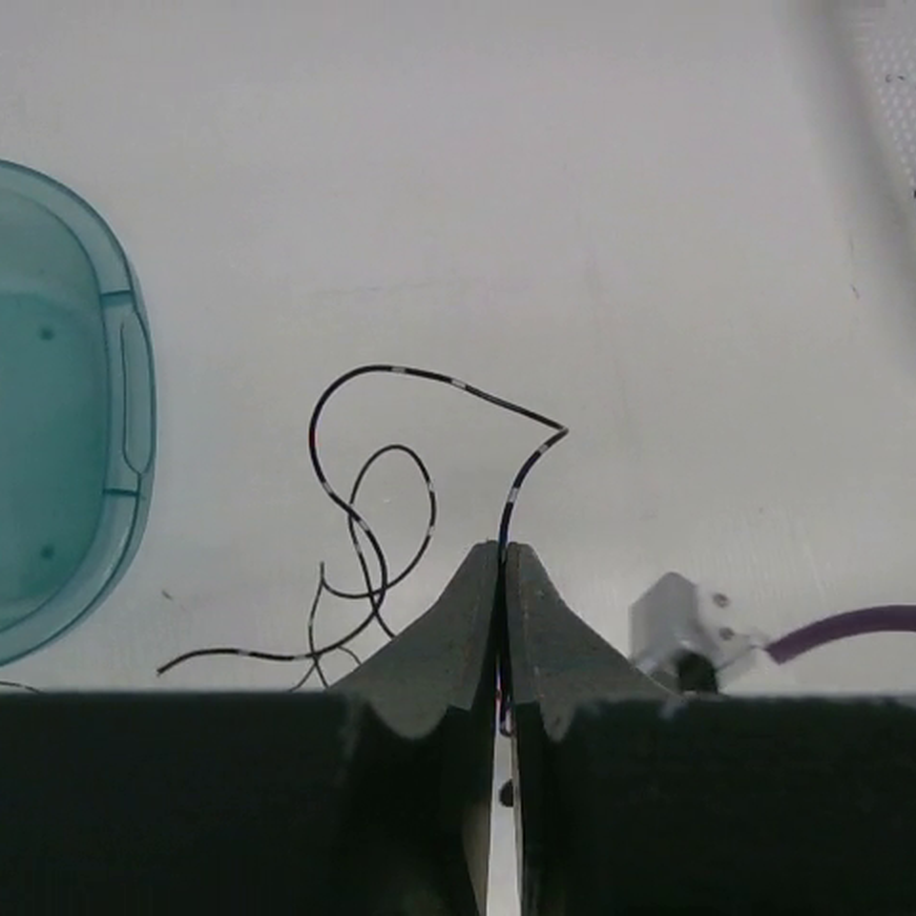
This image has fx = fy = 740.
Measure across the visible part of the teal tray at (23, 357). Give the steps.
True span ≈ 23.8 cm
Edges: (24, 168), (24, 653)
Span in pixels = 653 - 168 = 485 px
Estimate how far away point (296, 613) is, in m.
0.44
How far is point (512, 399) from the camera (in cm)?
48.9
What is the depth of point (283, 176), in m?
0.49
